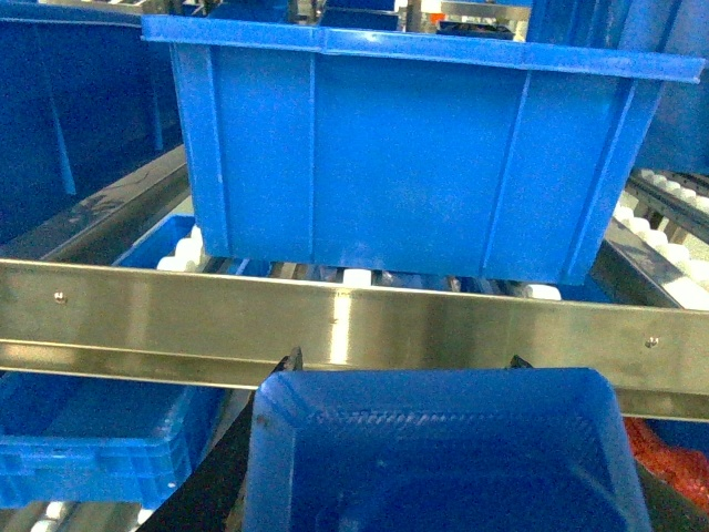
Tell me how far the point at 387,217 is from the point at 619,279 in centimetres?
20.1

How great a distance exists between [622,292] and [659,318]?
7.2 centimetres

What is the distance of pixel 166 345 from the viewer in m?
0.317

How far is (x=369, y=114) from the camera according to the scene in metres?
0.293

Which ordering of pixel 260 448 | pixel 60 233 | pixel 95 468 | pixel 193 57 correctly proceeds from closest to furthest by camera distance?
pixel 260 448
pixel 193 57
pixel 60 233
pixel 95 468

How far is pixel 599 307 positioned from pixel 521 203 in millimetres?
90

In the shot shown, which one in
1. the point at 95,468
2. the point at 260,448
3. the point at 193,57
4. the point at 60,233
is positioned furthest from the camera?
the point at 95,468

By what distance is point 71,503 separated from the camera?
719mm

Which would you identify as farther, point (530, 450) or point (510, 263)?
point (510, 263)

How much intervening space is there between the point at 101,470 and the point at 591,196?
748 millimetres

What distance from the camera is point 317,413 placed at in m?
0.065

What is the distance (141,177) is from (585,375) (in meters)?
0.462

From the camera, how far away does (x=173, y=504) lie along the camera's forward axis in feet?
0.204

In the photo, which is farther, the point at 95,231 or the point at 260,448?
the point at 95,231

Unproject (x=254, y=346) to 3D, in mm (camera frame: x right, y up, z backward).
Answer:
(-74, -46, -298)

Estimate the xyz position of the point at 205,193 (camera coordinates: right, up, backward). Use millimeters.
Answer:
(-118, 62, -331)

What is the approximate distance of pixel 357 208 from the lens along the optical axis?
1.079 feet

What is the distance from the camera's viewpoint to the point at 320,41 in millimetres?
264

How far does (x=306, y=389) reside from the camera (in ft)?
0.221

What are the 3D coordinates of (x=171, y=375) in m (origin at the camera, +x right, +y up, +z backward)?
(-0.142, -0.072, -0.327)

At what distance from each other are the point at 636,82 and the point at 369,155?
0.172 m

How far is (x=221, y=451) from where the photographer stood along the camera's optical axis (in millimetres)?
73

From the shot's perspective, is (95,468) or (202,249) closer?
(202,249)
